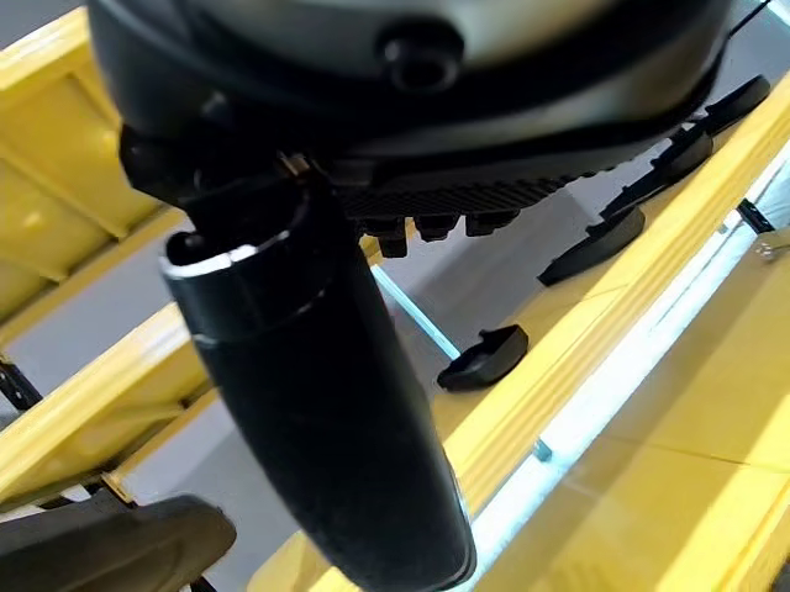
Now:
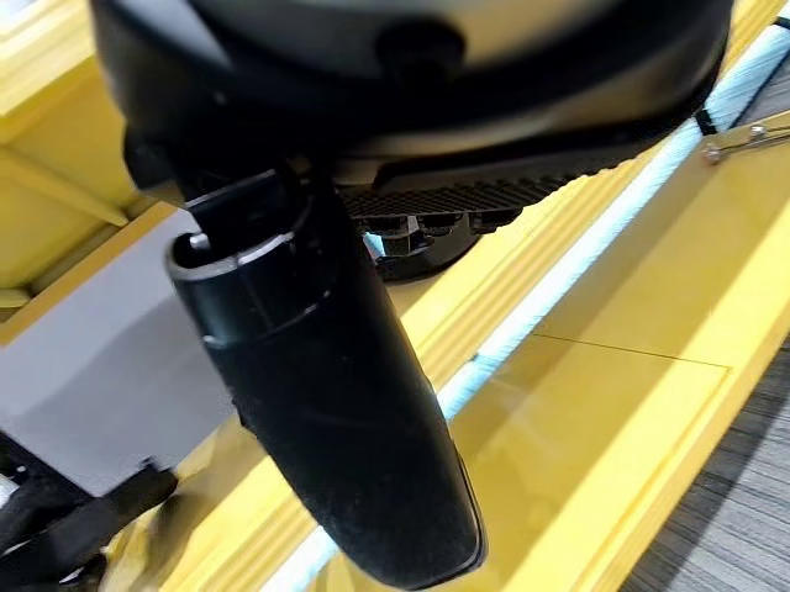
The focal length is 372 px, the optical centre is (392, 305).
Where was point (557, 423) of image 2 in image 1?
[631, 530]
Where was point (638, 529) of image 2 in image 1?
out of view
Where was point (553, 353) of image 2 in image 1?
[625, 455]
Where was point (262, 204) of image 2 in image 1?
on the gripper
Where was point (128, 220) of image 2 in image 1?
hidden
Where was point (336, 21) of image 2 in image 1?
on the gripper
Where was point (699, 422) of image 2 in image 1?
[764, 529]
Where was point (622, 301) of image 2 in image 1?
[689, 402]
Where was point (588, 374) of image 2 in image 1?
[659, 478]
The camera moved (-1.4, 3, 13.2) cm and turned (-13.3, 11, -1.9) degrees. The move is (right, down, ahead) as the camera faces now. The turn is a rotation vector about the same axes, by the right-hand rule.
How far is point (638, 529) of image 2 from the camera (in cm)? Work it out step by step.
Match in image 1: out of view, so can't triangulate
Depth: about 40.2 cm
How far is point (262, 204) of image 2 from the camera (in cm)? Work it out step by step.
Match in image 1: it moves with the camera, so can't triangulate
Depth: about 5.3 cm
